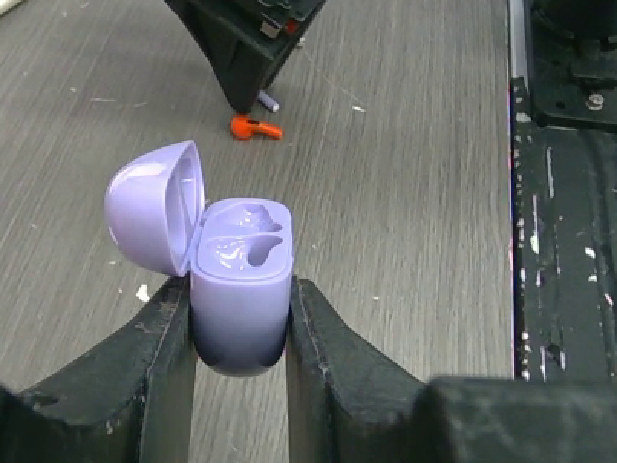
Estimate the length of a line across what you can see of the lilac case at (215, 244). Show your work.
Physical size: about 4.6 cm
Endpoints: (147, 153), (284, 336)
Apparent size = sqrt((284 - 147)^2 + (336 - 153)^2) = 229 px
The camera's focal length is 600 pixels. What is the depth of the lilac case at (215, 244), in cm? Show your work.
Distance from the camera = focal length * physical size / apparent size = 600 * 4.6 / 229 = 12.1 cm
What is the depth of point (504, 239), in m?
0.331
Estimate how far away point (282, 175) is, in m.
0.362
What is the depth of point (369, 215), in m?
0.343
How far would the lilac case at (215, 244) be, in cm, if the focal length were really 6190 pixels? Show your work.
Distance from the camera = focal length * physical size / apparent size = 6190 * 4.6 / 229 = 124.3 cm
